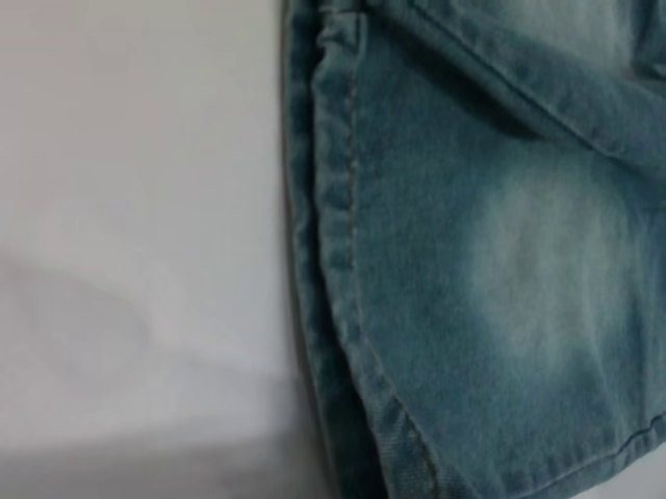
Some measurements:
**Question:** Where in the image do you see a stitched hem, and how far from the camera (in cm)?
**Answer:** [333, 208], 18.4 centimetres

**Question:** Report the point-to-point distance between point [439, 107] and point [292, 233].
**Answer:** 8.2 centimetres.

